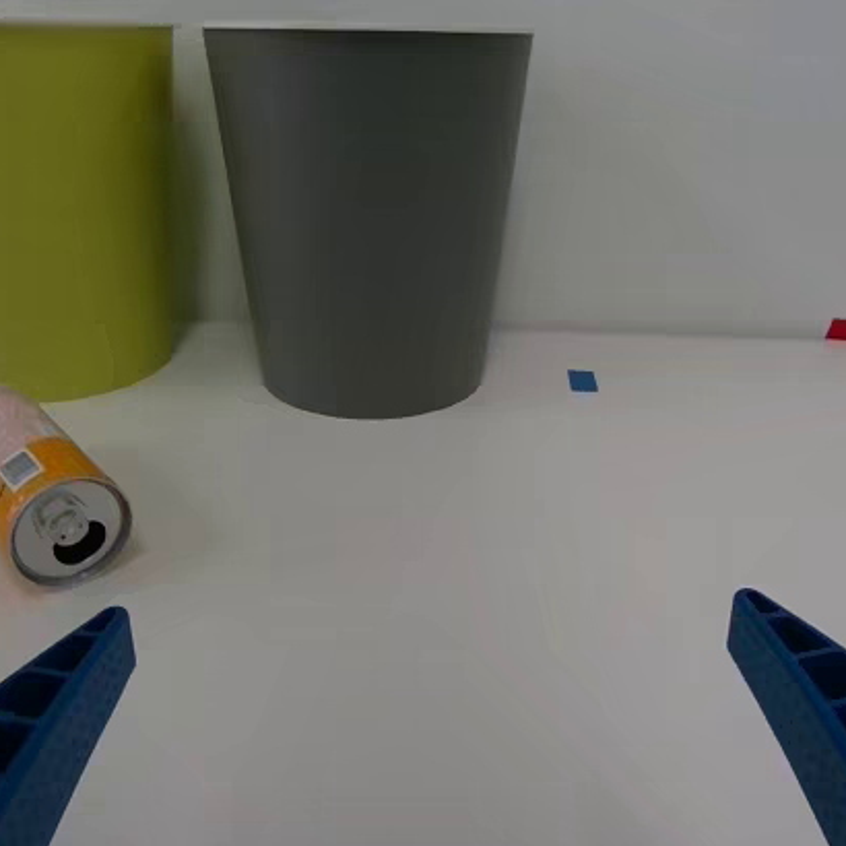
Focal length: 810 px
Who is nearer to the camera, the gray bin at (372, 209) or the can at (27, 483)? The can, I think.
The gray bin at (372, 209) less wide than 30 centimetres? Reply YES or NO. YES
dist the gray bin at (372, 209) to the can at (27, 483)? Estimated: 225 millimetres.
